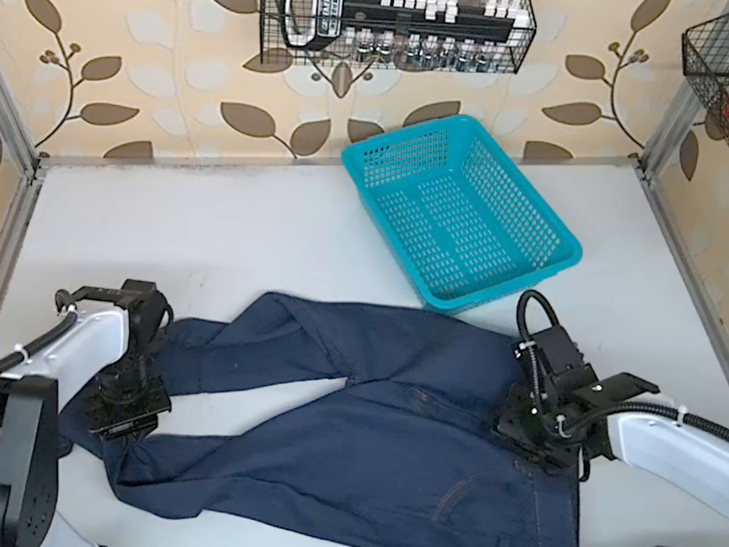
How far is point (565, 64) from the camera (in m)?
1.11
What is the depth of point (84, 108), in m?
1.18
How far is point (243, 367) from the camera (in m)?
0.96
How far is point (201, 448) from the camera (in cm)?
86.1
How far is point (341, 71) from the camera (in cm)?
111.3
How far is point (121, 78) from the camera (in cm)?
112.6
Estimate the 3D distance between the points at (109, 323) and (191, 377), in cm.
36.1
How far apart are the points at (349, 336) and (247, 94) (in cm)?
46.1
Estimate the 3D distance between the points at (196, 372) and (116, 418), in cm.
19.7
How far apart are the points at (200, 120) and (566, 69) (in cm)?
64.6
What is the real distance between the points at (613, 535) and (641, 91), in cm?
73.0
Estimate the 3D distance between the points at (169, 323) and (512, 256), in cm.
59.1
